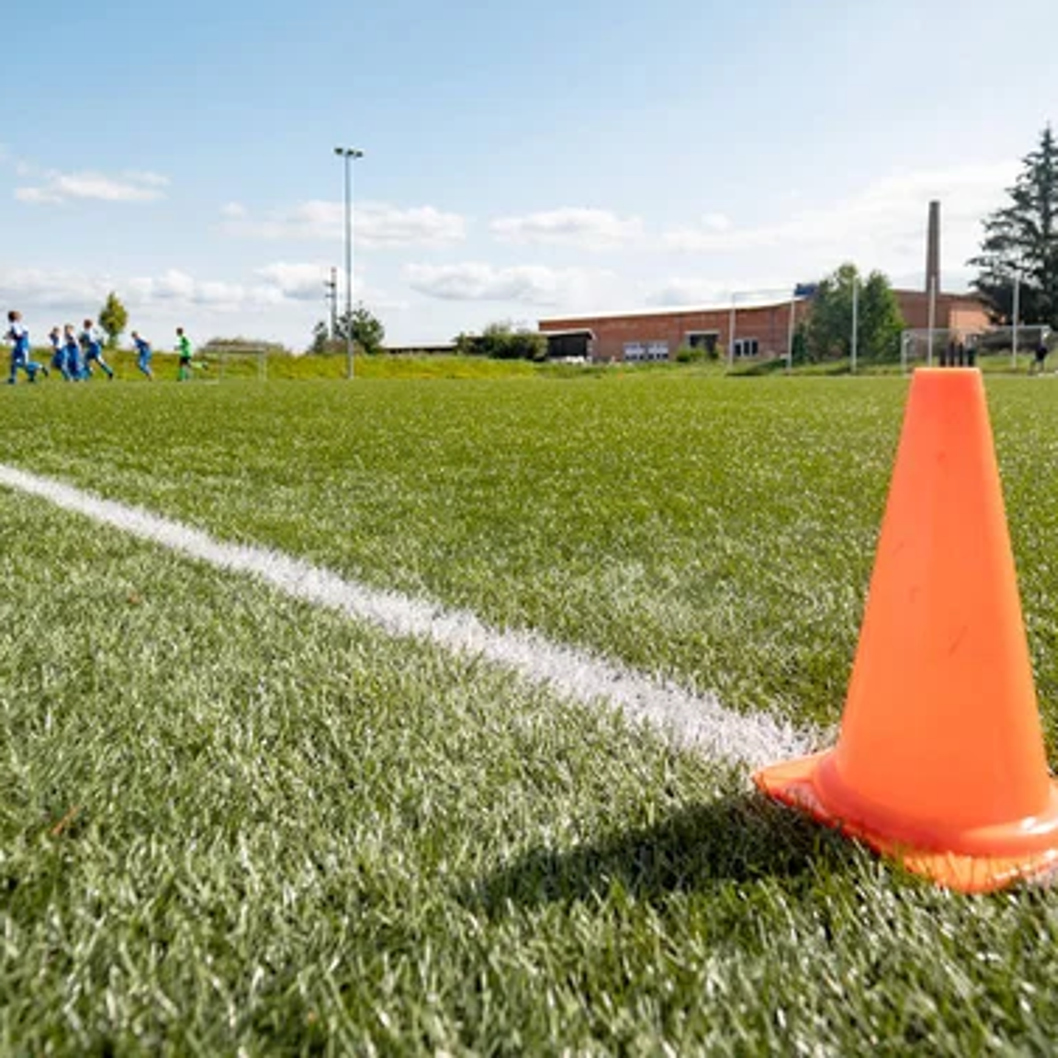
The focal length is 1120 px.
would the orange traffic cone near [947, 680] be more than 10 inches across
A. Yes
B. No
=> B
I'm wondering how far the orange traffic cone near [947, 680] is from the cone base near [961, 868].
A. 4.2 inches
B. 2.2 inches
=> A
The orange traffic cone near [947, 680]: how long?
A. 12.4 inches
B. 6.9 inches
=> A
